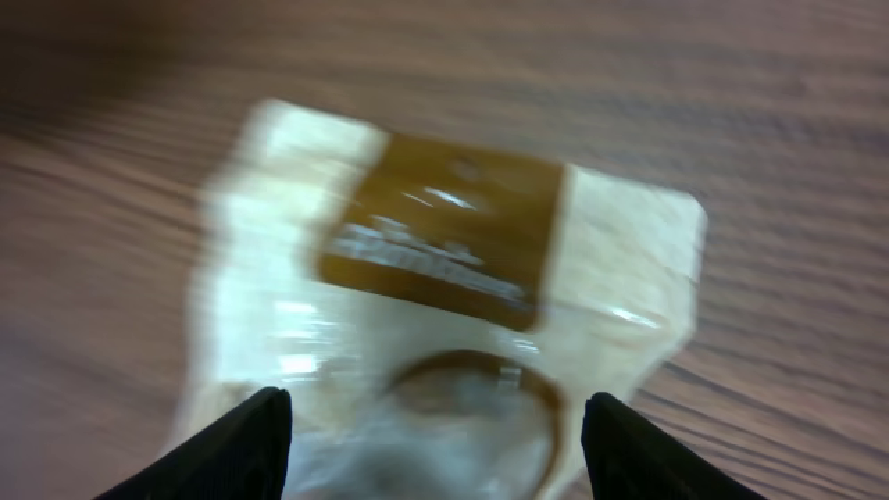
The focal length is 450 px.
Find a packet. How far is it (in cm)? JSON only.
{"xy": [446, 285], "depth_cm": 15.8}
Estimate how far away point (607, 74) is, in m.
0.165
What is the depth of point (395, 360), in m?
0.156
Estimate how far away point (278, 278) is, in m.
0.164
